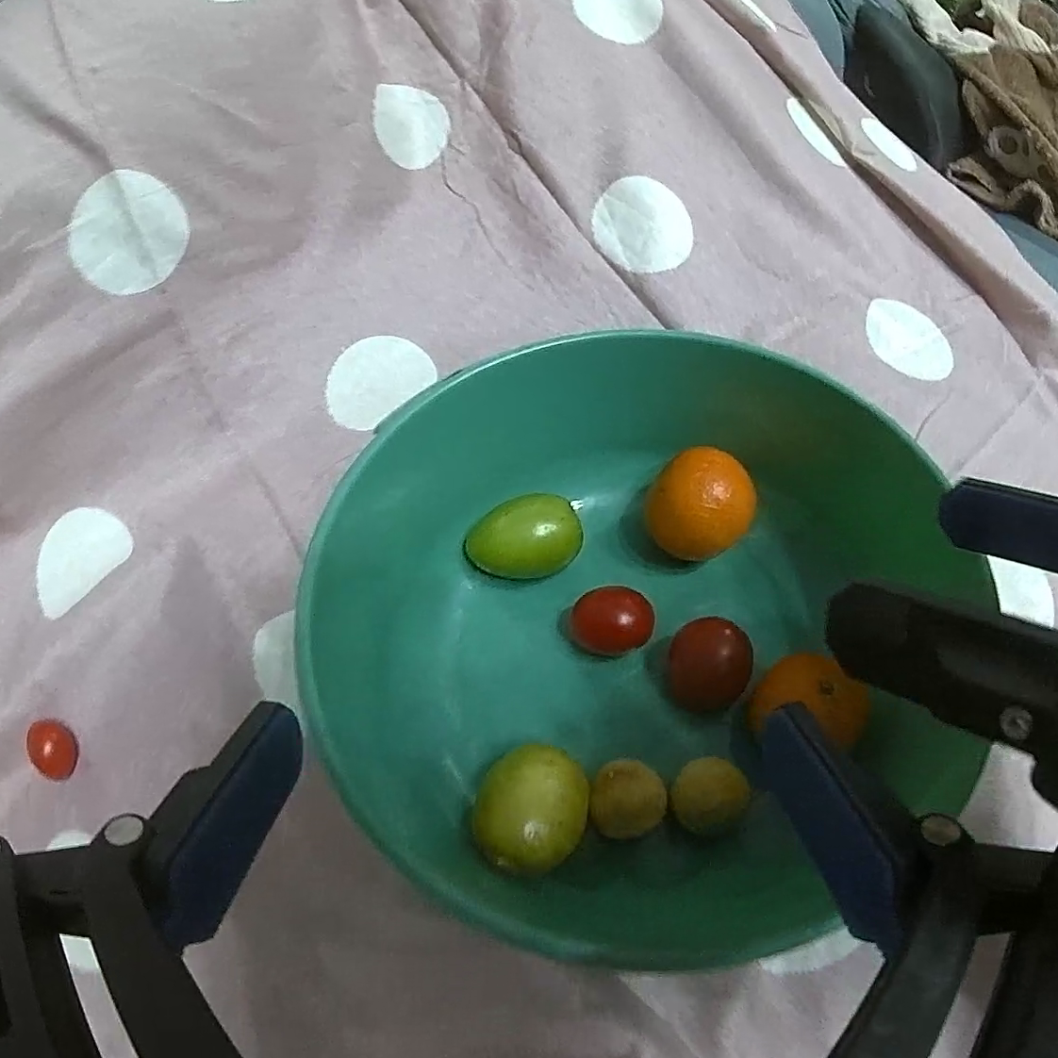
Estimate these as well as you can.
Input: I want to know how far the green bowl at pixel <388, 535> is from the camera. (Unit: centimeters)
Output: 19.0 cm.
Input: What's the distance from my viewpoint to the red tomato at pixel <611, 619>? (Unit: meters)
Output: 0.202 m.
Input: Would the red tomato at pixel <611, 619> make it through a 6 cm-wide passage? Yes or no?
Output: Yes.
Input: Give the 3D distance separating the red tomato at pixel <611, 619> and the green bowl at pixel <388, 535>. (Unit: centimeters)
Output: 8.3 cm.
